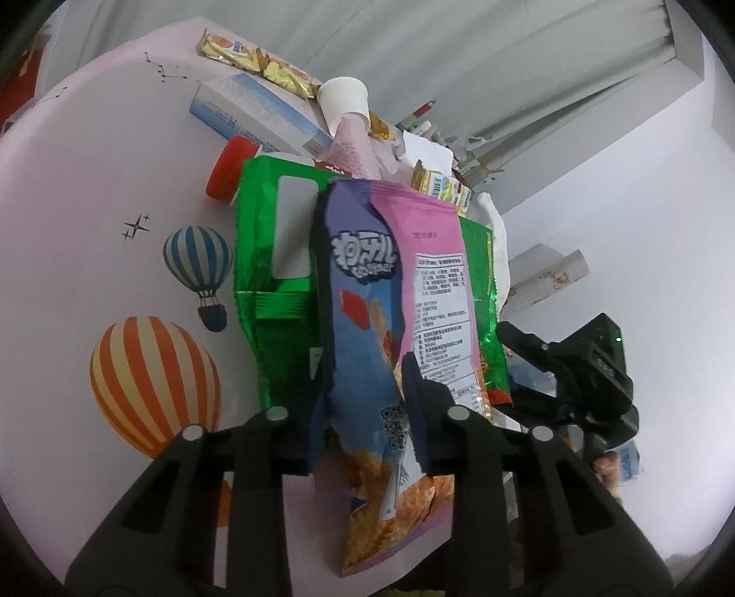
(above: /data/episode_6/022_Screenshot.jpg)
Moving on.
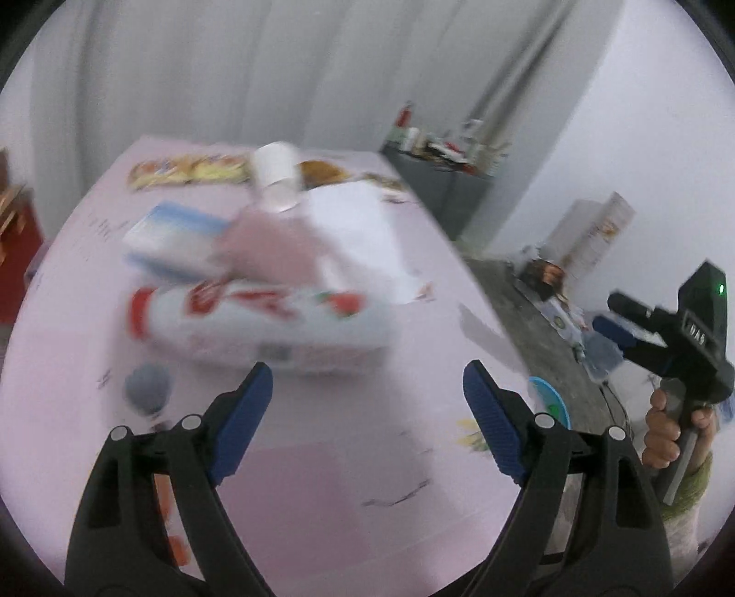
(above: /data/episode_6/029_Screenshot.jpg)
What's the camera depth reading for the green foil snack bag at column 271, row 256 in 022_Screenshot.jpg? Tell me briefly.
Roughly 11.8 cm.

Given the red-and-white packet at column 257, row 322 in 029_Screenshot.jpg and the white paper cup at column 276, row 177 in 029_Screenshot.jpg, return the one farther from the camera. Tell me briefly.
That's the white paper cup.

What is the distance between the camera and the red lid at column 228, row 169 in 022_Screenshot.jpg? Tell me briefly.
Approximately 13.7 cm.

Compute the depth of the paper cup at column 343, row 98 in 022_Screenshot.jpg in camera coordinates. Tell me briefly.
The camera is 30.4 cm from the paper cup at column 343, row 98 in 022_Screenshot.jpg.

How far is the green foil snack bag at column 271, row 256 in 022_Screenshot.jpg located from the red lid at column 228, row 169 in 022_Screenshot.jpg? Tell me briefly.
About 6.8 cm, straight-line.

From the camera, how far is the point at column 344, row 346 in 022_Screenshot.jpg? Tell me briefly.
It's 10.8 cm away.

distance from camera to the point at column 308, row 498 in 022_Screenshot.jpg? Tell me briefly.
Its depth is about 11.1 cm.

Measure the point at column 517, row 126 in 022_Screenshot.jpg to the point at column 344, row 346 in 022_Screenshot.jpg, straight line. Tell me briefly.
It's about 164.1 cm.

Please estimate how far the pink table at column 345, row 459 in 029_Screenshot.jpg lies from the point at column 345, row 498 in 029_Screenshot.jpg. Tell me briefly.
Estimated: 3.0 cm.

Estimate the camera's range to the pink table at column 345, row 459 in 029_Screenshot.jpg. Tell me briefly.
I'd say 17.9 cm.

